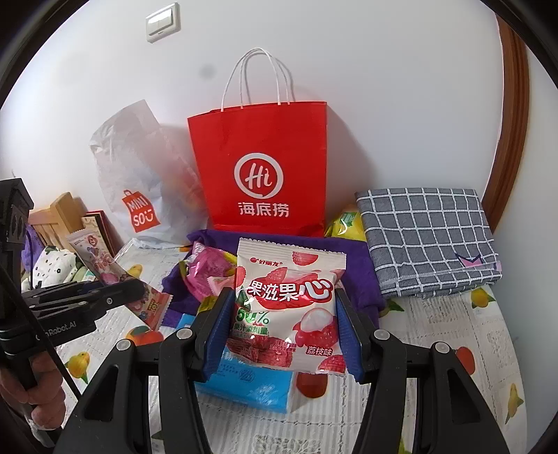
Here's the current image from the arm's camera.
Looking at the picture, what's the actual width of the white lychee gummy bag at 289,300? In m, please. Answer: 0.051 meters
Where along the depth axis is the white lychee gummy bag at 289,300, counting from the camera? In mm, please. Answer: 102 millimeters
